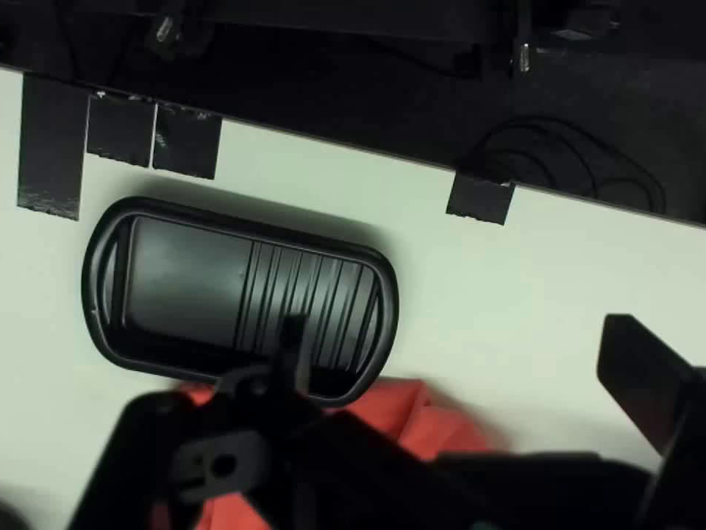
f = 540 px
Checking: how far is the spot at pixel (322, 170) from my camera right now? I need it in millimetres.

It's about 431 millimetres away.

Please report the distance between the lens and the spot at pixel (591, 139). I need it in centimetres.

It's roughly 111.4 centimetres from the lens.

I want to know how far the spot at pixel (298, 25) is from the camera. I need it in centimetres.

40.6 centimetres from the camera.

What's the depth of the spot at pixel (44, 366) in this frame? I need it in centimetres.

49.5 centimetres, roughly.

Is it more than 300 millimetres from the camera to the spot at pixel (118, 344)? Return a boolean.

True

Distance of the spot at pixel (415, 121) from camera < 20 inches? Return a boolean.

False

